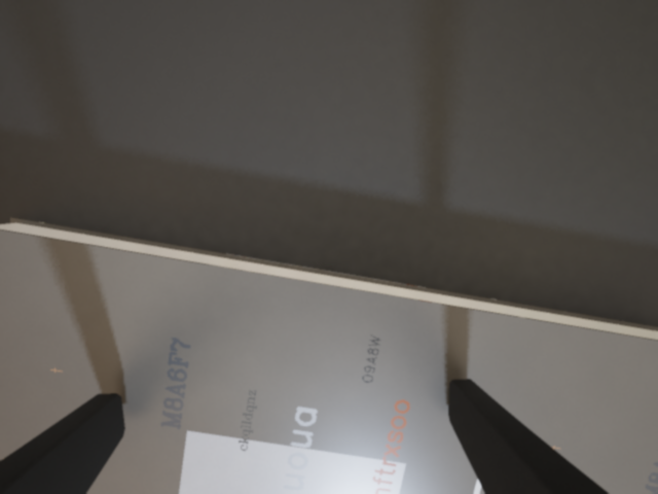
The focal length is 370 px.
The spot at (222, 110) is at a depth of 4.8 inches.
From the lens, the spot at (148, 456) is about 4.6 inches away.
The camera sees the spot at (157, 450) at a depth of 4.6 inches.
